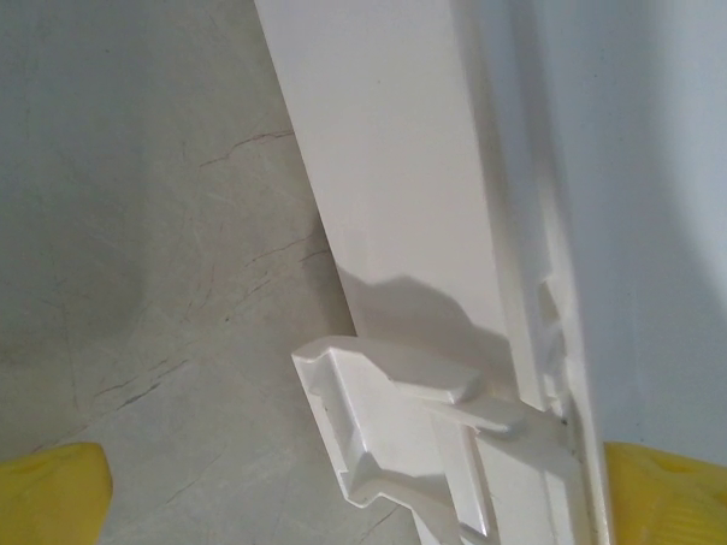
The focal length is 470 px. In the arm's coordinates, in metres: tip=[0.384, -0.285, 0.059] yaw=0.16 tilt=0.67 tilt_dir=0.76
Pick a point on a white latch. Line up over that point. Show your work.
White latch: pixel (489, 442)
Going straight down, the gripper lands at: (269, 414)
Offset right in the picture ≈ 0.015 m
Offset up in the picture ≈ 0.011 m, after correcting for the viewing angle (in raw pixels, the point is below the landing spot)
Picture right, in the arm's axes = (cos(yaw), sin(yaw)) = (cos(0.16), sin(0.16)) = (0.987, 0.159)
Picture up, in the arm's axes = (-sin(yaw), cos(yaw)) = (-0.159, 0.987)
Move = offset right · picture right + offset up · picture up = 0.015 · (0.987, 0.159) + 0.011 · (-0.159, 0.987) = (0.013, 0.013) m
New position = tip + move = (0.384, -0.285) + (0.013, 0.013) = (0.397, -0.272) m
Distance to move = √(0.013² + 0.013²) = 0.018 m
Lined up before moving (within 0.02 m)? 0.018 < 0.02, so yes
